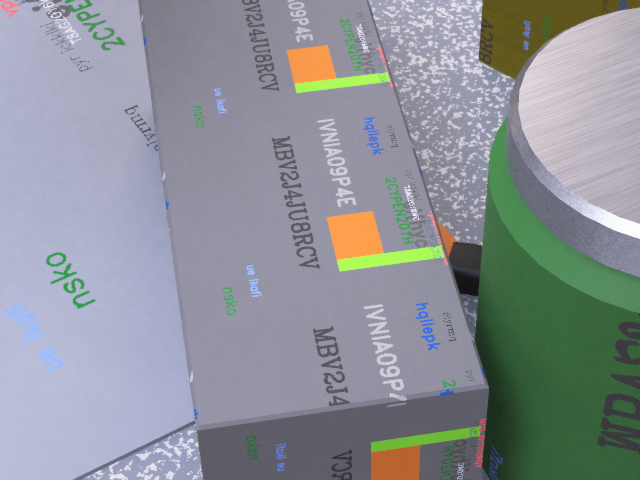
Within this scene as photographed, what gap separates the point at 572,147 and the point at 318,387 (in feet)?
0.26

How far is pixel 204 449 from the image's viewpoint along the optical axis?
1.116 feet

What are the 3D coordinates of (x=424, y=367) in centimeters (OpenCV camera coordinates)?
(2.4, 2.9, 34.5)

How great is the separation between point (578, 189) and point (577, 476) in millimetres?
85

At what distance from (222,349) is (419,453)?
52 millimetres

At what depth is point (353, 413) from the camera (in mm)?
340

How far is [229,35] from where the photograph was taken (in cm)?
43.1

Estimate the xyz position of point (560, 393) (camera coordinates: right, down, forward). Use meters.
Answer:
(0.056, 0.036, 0.351)

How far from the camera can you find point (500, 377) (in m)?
0.37

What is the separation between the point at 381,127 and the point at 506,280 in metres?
0.07

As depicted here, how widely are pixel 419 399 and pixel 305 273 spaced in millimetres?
46

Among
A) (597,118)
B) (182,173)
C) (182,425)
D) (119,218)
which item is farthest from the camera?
(119,218)

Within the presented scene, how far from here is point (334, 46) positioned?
1.399ft

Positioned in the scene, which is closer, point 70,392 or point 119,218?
point 70,392

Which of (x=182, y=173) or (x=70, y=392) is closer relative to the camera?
(x=182, y=173)

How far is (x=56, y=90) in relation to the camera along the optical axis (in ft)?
1.72

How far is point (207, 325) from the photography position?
1.165ft

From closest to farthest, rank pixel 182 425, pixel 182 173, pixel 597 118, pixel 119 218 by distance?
1. pixel 597 118
2. pixel 182 173
3. pixel 182 425
4. pixel 119 218

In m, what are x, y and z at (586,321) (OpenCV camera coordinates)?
(0.058, 0.018, 0.329)

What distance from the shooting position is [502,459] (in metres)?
0.39

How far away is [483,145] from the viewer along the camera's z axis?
50.2 cm

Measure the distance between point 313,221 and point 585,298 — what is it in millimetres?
81
